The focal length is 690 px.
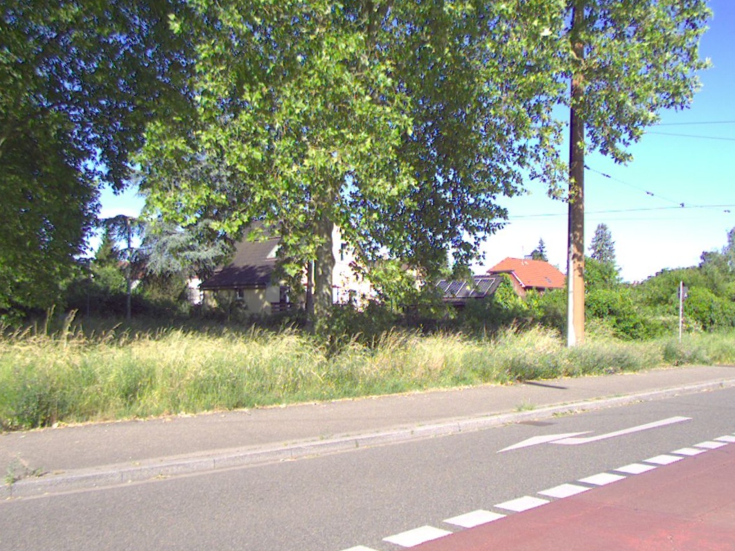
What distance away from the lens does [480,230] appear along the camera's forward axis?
17.4 m

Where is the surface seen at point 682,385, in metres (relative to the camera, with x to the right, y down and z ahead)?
(6.72, 2.29, 15.25)

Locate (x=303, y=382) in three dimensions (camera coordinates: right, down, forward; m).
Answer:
(-1.05, 1.69, 11.15)

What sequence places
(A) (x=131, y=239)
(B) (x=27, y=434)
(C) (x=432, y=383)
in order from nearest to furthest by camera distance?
(B) (x=27, y=434), (C) (x=432, y=383), (A) (x=131, y=239)

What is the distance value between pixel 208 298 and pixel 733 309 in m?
30.7

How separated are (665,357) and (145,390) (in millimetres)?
15854

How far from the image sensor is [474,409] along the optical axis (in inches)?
419

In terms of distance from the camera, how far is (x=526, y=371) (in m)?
15.0

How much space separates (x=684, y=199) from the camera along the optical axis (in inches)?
983

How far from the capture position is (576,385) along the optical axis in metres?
14.3

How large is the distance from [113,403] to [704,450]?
7353mm

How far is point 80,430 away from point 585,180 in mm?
16199

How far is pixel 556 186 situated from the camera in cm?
1717

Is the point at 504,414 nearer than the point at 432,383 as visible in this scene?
Yes

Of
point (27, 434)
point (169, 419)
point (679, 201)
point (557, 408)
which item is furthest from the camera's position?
point (679, 201)

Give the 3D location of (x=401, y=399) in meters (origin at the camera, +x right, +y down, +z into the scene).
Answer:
(0.55, 1.98, 11.45)

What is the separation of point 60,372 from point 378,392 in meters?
5.18

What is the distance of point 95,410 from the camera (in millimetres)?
8674

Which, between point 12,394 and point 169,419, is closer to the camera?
point 12,394

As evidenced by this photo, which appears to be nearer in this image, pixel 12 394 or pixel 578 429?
pixel 12 394

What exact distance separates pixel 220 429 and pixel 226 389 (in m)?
1.72

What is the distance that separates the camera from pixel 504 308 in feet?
124

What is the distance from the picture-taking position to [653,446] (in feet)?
27.6
